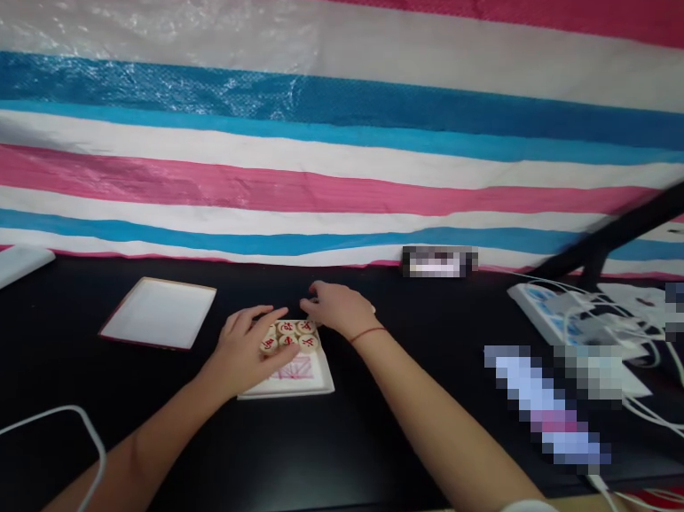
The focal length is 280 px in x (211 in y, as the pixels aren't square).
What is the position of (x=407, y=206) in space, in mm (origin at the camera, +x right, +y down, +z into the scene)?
(94, -99, 449)

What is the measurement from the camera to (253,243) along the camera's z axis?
0.422m

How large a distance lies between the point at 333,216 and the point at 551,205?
383 millimetres

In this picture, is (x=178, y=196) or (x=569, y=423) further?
(x=569, y=423)

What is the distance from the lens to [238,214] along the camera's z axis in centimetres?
35.4

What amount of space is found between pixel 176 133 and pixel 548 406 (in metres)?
0.727

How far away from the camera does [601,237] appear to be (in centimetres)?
68.2

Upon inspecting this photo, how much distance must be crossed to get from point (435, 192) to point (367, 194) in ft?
0.347

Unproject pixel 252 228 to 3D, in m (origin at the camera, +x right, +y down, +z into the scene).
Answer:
(-0.126, -0.052, 0.381)

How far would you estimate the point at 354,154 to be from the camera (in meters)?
0.321

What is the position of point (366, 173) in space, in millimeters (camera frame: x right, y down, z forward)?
(29, -135, 353)

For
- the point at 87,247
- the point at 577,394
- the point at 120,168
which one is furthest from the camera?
the point at 577,394

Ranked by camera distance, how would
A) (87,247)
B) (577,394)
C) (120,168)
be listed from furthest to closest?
(577,394)
(87,247)
(120,168)

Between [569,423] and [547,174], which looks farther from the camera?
[569,423]

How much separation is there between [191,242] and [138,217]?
3.59 inches

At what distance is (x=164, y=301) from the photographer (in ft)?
1.232

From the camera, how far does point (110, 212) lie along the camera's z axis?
0.301 m

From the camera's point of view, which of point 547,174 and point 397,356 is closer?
point 397,356

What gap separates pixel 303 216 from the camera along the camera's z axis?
15.57 inches

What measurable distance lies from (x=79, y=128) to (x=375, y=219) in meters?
0.412

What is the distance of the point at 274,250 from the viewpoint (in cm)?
46.0

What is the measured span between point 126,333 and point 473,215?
1.910ft

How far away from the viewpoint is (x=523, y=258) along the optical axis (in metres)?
0.722
